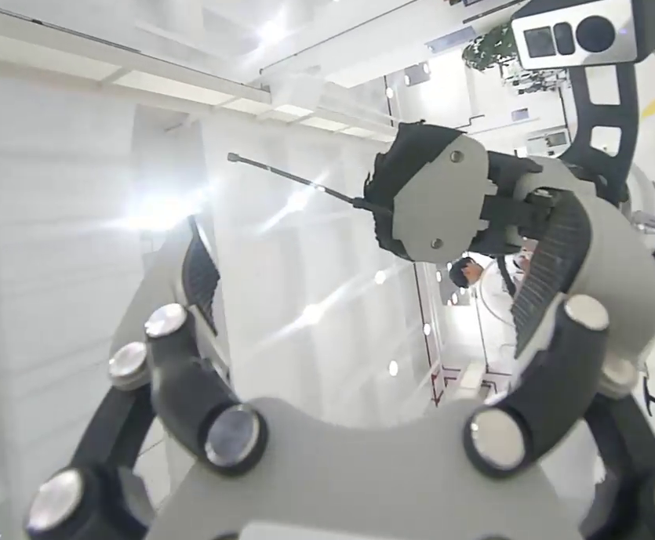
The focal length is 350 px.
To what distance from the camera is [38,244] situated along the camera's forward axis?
401.6cm

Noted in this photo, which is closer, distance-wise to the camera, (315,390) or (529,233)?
(529,233)

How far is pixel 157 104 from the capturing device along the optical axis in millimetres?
4235

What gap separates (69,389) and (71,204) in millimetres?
1959

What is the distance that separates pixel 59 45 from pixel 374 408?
701.4cm

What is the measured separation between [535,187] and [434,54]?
19.517ft

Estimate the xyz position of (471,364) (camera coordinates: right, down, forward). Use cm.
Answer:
(321.5, 198.9, 800.0)

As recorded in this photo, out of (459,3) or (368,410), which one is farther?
(368,410)

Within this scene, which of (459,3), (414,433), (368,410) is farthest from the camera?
(368,410)

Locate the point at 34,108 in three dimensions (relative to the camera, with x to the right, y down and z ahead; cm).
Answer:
(-301.0, -171.8, 373.9)

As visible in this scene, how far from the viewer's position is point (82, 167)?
13.434 ft

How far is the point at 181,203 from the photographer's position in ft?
15.866

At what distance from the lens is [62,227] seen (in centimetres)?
410.9

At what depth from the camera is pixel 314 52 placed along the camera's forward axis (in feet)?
17.539

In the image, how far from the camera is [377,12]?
4579mm

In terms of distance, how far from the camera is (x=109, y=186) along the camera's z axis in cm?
428.6

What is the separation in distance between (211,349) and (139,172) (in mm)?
5137
